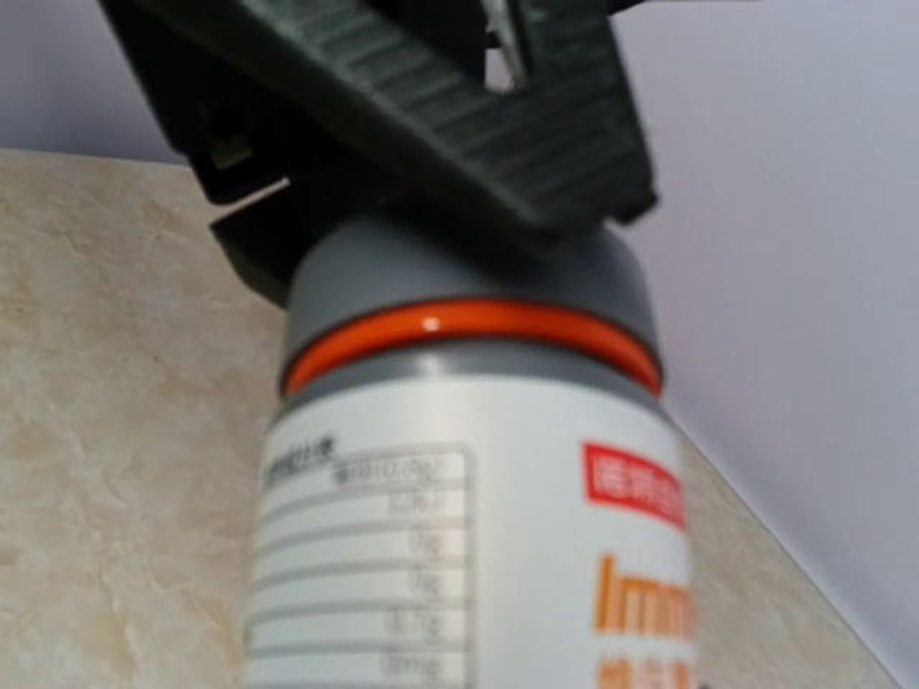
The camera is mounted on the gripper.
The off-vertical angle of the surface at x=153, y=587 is 90°.
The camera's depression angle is 31°.
